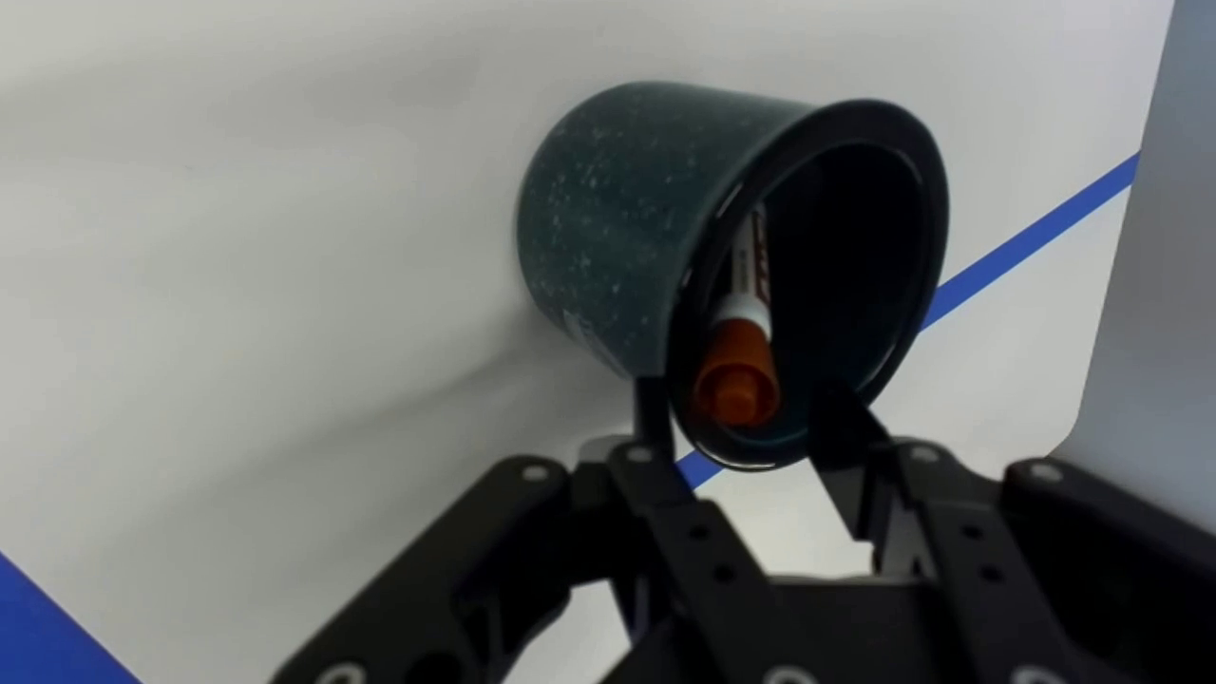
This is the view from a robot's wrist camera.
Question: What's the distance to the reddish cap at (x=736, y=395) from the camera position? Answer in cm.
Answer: 15.7 cm

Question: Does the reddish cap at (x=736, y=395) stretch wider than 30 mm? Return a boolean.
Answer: false

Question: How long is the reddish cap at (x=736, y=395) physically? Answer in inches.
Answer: 1.0 in

